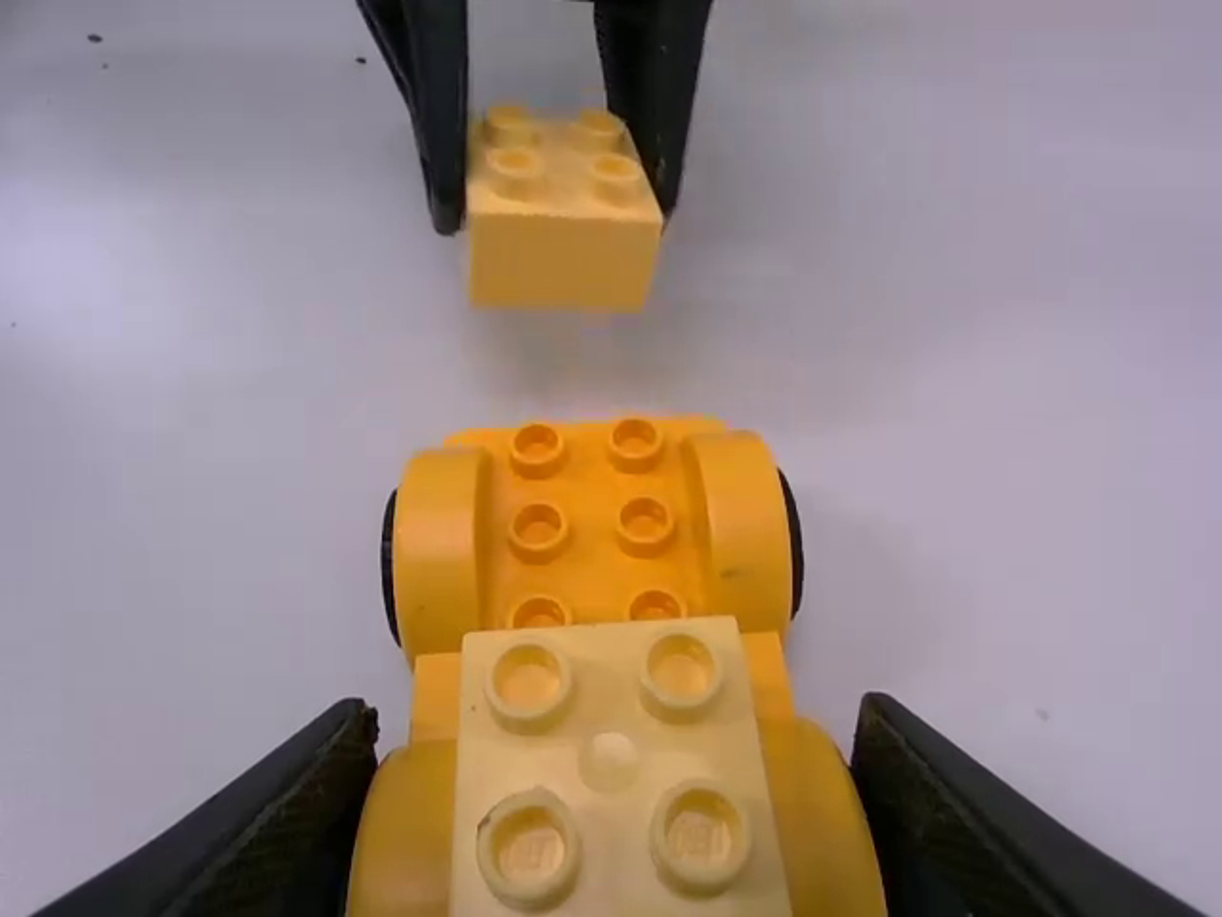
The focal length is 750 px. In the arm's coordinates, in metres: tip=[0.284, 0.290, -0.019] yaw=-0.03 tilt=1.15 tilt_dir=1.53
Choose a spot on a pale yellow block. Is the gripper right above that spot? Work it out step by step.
Pale yellow block: at (608, 767)
Where the gripper would land: (618, 741)
Gap right in the picture ≈ -0.001 m
Gap up in the picture ≈ -0.009 m
Picture right, in the arm's axes = (cos(yaw), sin(yaw)) = (cos(-0.03), sin(-0.03)) = (1.000, -0.030)
Picture up, in the arm's axes = (-sin(yaw), cos(yaw)) = (0.030, 1.000)
Move = gap right · picture right + gap up · picture up = -0.001 · (1.000, -0.030) + (-0.009) · (0.030, 1.000) = (-0.001, -0.009) m
Goal = tip + move = (0.284, 0.290) + (-0.001, -0.009) = (0.283, 0.281) m
Distance to move = √((-0.001)² + (-0.009)²) = 0.009 m
Lined up (within 0.02 m)? 0.009 < 0.02, so yes
